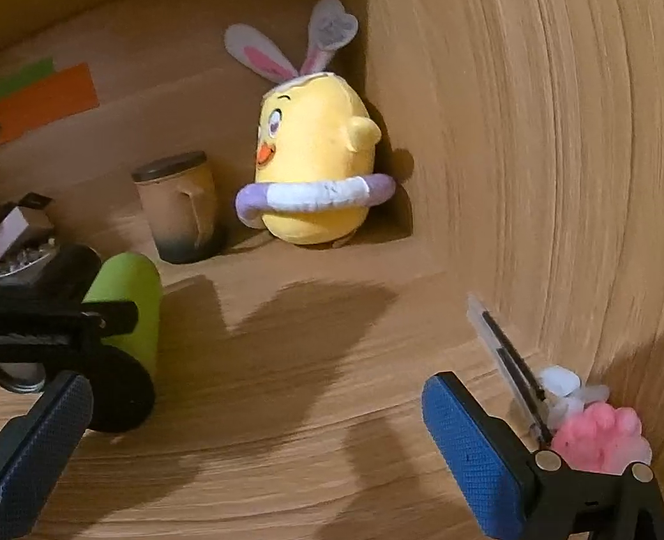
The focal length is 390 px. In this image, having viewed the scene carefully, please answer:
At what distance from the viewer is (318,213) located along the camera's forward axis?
0.355 meters

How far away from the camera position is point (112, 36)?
0.372 metres

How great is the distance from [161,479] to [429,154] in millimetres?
303

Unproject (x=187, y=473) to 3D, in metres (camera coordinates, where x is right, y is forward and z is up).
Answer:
(-0.070, 0.175, -0.106)

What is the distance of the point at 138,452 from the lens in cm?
18.7

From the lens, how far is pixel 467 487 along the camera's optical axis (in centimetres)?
8.5

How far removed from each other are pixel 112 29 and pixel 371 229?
406mm

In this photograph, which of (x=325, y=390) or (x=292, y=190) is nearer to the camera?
(x=325, y=390)

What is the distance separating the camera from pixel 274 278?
0.368m

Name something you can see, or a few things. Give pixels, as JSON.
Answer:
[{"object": "cup", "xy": [128, 296]}]

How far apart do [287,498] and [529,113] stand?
226 mm

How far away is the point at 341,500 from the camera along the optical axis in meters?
0.156

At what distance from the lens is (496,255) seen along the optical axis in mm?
256

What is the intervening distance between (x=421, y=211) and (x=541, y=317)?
17.9cm

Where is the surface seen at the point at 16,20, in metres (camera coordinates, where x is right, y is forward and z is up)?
(-0.327, 0.262, 0.282)

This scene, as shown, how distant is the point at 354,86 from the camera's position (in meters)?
0.439

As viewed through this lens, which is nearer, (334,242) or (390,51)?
(390,51)

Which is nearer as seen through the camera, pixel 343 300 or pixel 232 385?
pixel 232 385
